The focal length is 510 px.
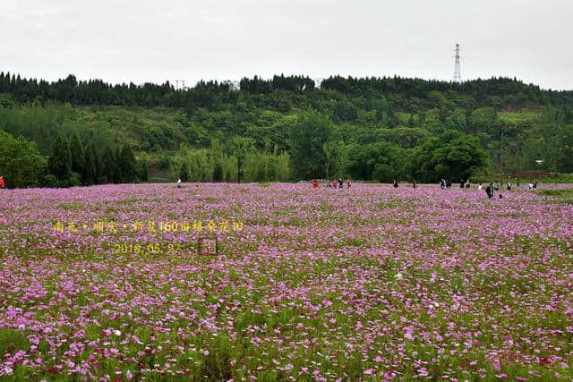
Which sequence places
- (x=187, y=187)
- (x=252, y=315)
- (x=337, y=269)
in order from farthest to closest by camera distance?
1. (x=187, y=187)
2. (x=337, y=269)
3. (x=252, y=315)

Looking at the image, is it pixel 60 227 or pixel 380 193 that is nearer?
pixel 60 227

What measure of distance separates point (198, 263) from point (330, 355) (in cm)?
729

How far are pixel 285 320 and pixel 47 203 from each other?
25387 millimetres

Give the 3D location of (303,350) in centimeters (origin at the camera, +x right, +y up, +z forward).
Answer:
(25, -238, 763)

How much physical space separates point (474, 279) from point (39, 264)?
11046mm

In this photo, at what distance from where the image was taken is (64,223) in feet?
70.6

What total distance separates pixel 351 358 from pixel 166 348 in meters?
2.69

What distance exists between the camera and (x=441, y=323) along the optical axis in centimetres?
909

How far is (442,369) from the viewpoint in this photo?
23.3 ft

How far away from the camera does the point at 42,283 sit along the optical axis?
1070 centimetres

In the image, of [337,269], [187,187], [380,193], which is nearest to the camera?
[337,269]

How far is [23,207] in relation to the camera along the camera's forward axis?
2762 centimetres

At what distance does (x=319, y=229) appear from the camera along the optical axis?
21.0 meters

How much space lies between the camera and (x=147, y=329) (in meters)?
8.16

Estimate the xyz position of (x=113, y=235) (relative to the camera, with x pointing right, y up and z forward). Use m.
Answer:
(-6.25, -1.62, 18.42)

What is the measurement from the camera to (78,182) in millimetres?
60094

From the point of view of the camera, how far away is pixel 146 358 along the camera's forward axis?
7184mm

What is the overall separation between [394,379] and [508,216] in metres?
21.6

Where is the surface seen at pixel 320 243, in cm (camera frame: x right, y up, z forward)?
(118, -180, 1741)

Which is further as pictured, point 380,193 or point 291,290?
point 380,193

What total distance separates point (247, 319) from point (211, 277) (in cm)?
285

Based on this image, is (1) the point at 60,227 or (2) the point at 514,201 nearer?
(1) the point at 60,227
